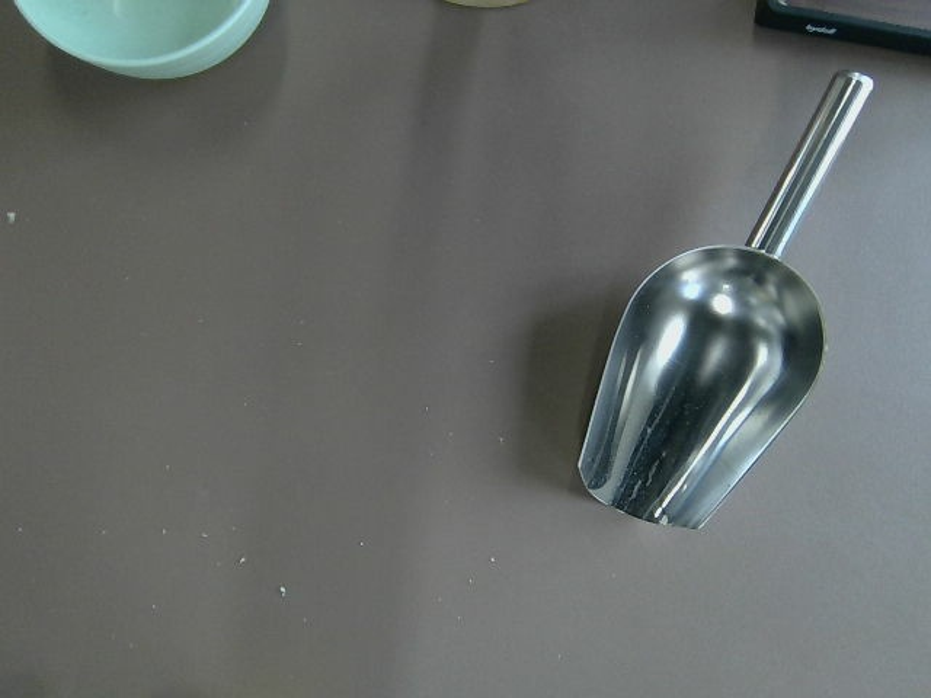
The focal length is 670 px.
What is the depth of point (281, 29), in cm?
37.6
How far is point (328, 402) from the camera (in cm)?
36.5
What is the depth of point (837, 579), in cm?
35.5
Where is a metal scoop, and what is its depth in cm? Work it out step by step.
Location: (719, 341)
Edge pixels: (635, 516), (856, 73)
Size in pixels = sqrt((856 - 635)**2 + (516 - 73)**2) = 495 px
True size ~ 23.6 cm
Distance from the camera = focal length * true size / size in pixels = 670 * 23.6 / 495 = 31.9 cm
